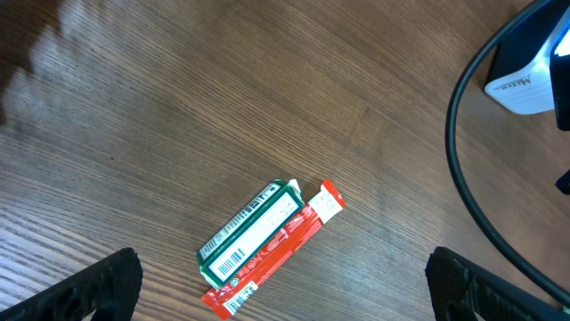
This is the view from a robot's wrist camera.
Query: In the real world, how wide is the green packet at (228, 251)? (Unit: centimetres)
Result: Approx. 3.3 centimeters.
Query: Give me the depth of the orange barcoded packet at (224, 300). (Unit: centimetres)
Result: Approx. 24.6 centimeters.
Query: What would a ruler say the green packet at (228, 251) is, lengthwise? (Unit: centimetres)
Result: Approx. 10.0 centimeters.
